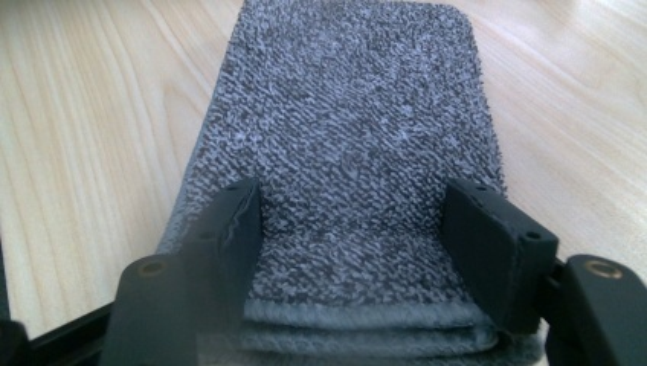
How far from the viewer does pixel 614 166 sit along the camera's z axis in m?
0.126

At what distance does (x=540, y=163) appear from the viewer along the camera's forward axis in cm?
12.7

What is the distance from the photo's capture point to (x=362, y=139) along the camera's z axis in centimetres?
9.4

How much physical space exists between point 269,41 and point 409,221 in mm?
77

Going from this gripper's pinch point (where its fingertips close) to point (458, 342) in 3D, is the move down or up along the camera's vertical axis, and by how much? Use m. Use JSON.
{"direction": "down", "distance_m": 0.030}

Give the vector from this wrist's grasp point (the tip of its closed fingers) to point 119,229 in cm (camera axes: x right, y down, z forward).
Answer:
(-8.1, 1.0, 0.5)

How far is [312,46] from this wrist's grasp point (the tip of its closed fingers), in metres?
0.055

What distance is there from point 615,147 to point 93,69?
9.04 inches

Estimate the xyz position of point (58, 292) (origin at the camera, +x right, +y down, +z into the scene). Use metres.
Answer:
(-0.086, 0.036, 0.107)

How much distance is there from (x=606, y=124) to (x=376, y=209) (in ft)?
0.387

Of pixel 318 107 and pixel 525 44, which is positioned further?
pixel 525 44

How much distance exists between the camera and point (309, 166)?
0.299 feet

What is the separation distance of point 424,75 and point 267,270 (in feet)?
0.249

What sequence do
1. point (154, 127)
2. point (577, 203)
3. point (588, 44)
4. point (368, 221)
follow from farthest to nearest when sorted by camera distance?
1. point (588, 44)
2. point (154, 127)
3. point (577, 203)
4. point (368, 221)

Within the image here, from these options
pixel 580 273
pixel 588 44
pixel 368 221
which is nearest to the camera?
pixel 580 273

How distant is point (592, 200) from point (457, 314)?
0.084 m

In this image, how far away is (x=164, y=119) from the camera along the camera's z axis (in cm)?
14.1

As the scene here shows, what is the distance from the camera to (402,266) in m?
0.080

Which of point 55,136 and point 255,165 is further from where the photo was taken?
point 55,136

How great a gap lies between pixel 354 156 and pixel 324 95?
0.075ft

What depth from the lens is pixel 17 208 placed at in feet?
0.400

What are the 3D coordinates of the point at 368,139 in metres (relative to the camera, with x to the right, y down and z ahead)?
(0.013, -0.012, 0.094)

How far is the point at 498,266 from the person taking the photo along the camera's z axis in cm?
6.9

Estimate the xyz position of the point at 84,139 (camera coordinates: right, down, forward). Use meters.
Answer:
(-0.099, -0.018, 0.136)

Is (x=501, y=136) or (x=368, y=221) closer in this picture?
(x=368, y=221)

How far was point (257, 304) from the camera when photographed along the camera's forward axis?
2.91 inches

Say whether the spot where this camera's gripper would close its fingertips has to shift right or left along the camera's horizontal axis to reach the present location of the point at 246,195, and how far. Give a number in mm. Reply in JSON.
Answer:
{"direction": "left", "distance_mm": 27}
